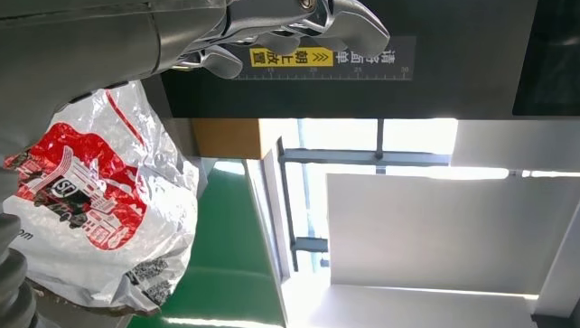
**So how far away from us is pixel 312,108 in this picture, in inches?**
17.4 in

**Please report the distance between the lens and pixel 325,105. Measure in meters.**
0.437 m

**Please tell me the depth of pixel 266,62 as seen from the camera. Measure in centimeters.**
42.5 cm

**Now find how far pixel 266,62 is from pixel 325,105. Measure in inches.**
3.2 in

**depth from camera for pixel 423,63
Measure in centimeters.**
39.3 cm

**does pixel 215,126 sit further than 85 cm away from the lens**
no

